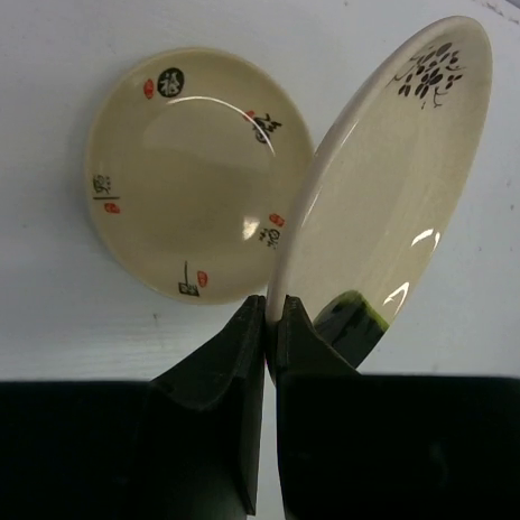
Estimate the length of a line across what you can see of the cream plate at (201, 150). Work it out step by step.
Real size ~ 14.4 cm
Opposite edges: (150, 286), (232, 56)
Apparent size = sqrt((232 - 150)**2 + (286 - 56)**2) = 244 px
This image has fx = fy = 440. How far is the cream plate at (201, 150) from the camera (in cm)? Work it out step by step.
Distance = focal length * real size / apparent size = 440 * 14.4 / 244 = 26.0 cm
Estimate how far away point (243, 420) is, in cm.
8.9
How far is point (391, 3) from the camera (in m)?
0.35
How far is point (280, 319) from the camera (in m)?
0.12
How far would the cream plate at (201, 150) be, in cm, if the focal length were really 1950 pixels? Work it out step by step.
Distance = focal length * real size / apparent size = 1950 * 14.4 / 244 = 115.1 cm
